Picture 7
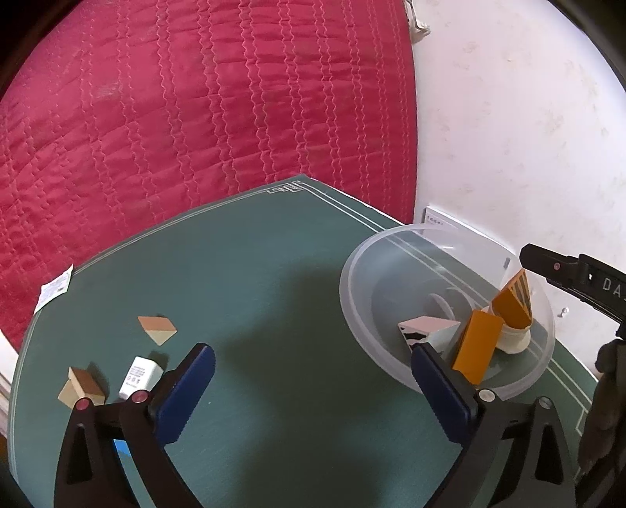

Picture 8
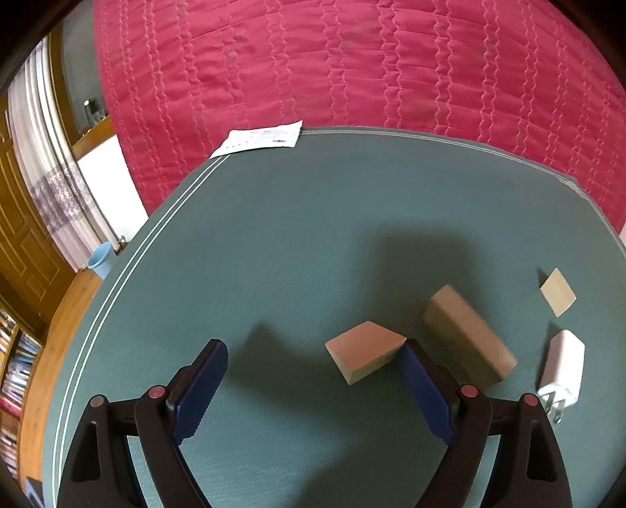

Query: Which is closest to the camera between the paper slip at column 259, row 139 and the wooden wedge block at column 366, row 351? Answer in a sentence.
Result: The wooden wedge block is the nearer one.
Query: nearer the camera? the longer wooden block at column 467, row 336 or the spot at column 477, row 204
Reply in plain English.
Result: The longer wooden block at column 467, row 336, by the look of it.
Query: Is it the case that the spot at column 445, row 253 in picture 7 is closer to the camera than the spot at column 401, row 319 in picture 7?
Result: no
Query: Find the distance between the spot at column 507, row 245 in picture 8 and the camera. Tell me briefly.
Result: Roughly 166 mm from the viewpoint.
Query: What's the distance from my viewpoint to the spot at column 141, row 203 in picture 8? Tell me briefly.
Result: 613 mm or so.
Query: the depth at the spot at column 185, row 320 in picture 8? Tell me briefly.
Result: About 153 mm from the camera.
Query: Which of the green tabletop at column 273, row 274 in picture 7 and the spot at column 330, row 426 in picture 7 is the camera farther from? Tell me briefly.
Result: Farther: the green tabletop at column 273, row 274 in picture 7
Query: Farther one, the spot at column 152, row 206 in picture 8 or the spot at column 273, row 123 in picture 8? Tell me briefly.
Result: The spot at column 152, row 206 in picture 8, I'd say.
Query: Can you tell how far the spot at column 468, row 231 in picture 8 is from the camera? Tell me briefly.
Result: Looks like 180 mm.
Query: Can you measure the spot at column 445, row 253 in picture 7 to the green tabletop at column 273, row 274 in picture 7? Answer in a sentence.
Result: It comes to 220 mm.
